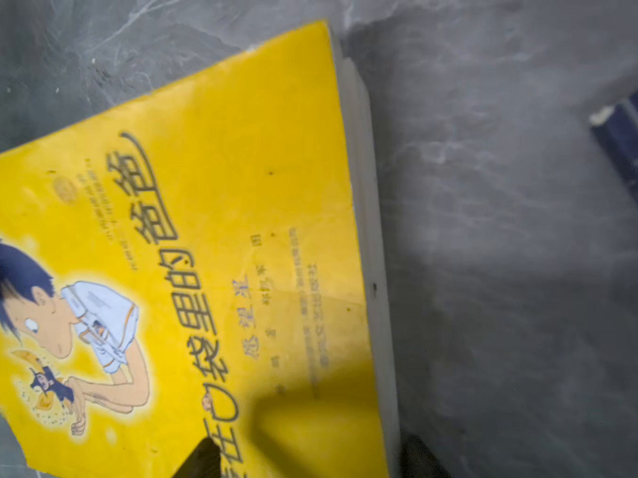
1. Robot, how far forward along the tool axis is the yellow book from your fingertips?
3.1 cm
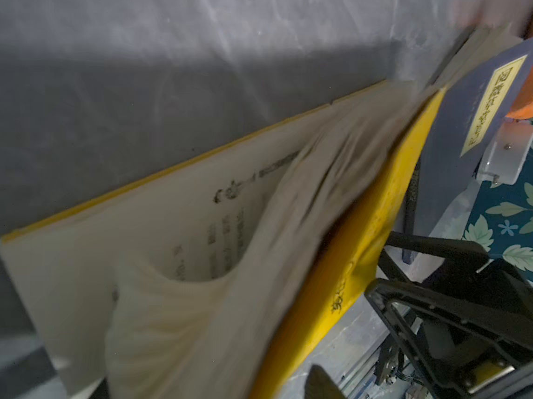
2. Robot, how far forward along the tool axis is the pale yellow label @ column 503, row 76 from your fingertips?
21.5 cm
